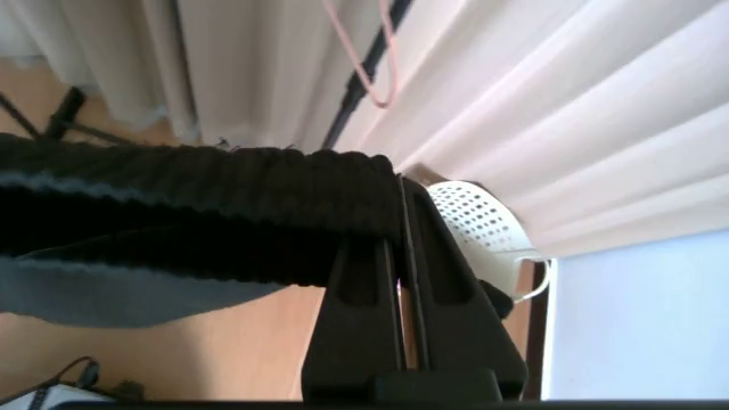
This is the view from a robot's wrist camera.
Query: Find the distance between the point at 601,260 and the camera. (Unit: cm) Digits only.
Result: 126.4
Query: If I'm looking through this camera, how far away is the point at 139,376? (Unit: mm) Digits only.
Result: 1024
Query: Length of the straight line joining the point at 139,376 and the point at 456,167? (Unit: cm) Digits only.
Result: 107.1
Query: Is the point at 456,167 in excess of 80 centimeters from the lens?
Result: Yes
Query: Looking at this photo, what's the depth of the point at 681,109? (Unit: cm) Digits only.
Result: 65.5
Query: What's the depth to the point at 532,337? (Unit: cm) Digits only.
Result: 142.4
